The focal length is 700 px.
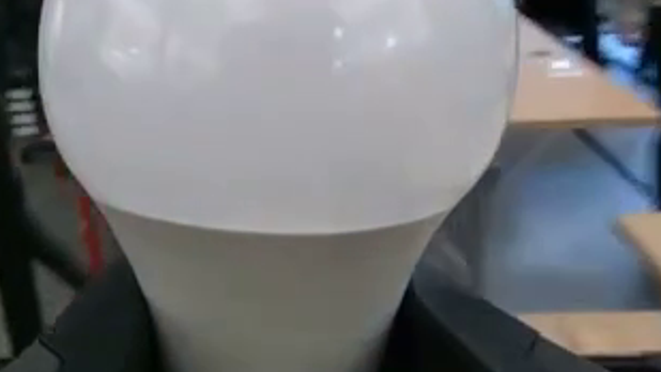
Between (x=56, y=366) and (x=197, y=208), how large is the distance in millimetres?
21

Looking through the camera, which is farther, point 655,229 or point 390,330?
point 655,229

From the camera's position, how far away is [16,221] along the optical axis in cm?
69.1

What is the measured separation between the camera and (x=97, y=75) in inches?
2.79

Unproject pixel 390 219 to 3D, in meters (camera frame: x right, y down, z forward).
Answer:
(0.006, 0.003, 0.075)

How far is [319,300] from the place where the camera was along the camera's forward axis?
7.9cm

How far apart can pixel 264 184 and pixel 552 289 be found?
2.773 m

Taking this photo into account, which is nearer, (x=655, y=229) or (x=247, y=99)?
(x=247, y=99)

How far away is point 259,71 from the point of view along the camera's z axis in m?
0.068

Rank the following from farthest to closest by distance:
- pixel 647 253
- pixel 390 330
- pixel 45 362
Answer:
pixel 647 253 > pixel 390 330 > pixel 45 362

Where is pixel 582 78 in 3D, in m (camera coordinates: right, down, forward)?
(0.763, -0.334, 2.283)

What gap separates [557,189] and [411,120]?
3695 mm

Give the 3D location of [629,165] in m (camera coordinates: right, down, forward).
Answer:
(1.516, -0.107, 3.861)

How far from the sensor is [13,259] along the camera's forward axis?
70.9 centimetres

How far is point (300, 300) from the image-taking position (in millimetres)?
78

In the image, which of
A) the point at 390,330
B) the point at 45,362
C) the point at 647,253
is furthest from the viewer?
the point at 647,253

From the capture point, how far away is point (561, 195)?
351.9cm

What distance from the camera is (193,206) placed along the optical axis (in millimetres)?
71

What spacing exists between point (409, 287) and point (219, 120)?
0.038m

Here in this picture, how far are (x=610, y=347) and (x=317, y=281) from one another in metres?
0.936

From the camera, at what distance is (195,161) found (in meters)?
0.070

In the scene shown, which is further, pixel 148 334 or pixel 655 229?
pixel 655 229
